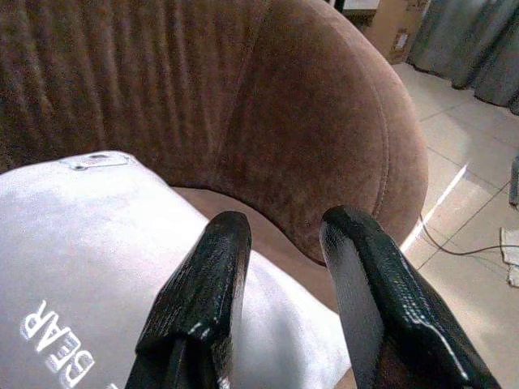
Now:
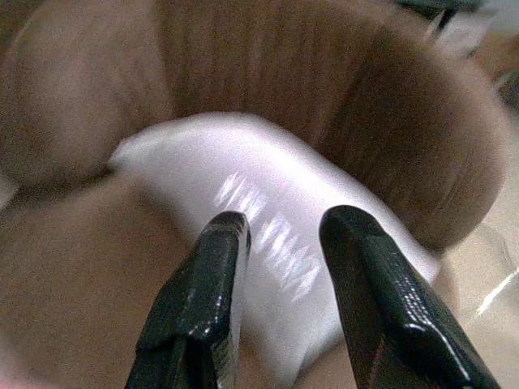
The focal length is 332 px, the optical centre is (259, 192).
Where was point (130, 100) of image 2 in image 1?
out of view
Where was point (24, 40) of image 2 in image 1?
out of view
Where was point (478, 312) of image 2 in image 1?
hidden
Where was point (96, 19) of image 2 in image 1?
out of view
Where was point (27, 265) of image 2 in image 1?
out of view
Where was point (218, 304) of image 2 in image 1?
on the gripper
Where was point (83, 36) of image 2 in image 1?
out of view
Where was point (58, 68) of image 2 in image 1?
out of view
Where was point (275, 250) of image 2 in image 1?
out of view
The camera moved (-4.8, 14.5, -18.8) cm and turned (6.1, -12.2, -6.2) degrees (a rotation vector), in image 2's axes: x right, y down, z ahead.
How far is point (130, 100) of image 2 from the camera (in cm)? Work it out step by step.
In image 1: out of view, so can't triangulate
Depth by eye ≈ 69.6 cm
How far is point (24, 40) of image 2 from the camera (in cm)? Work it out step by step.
In image 1: out of view, so can't triangulate
Depth by eye ≈ 55.1 cm
